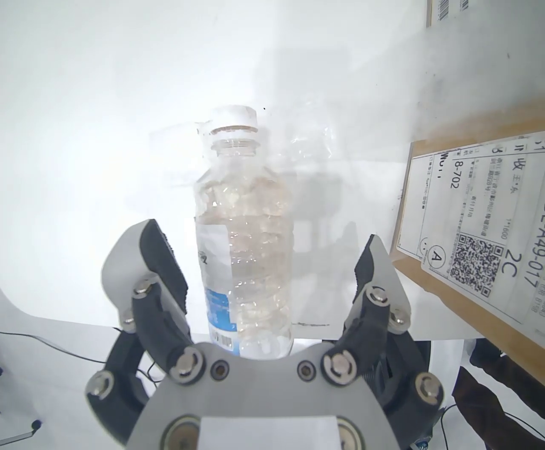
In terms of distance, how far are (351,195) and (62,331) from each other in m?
1.43

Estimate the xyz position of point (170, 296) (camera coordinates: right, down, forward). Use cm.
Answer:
(-4.0, 3.0, 8.5)

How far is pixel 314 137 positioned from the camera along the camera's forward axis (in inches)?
6.24

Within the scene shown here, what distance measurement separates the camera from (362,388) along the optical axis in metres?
0.05

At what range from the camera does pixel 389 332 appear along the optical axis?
0.08m

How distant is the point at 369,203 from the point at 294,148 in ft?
0.26

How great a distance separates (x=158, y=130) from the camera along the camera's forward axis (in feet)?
0.53

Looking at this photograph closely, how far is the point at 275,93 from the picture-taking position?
0.496 ft

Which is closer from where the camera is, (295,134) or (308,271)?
(295,134)

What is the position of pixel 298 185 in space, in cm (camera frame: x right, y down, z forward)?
(2.8, -3.4, 16.8)

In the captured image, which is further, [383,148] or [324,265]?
[324,265]

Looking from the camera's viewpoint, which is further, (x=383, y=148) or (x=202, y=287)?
(x=202, y=287)

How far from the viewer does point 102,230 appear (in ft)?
0.61

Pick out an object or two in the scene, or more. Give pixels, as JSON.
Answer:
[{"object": "water bottle", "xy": [242, 238]}]

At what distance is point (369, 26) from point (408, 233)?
0.523ft

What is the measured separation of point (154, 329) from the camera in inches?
2.58

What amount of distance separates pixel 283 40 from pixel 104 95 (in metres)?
0.15

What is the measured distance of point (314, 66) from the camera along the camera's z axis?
14.6 cm
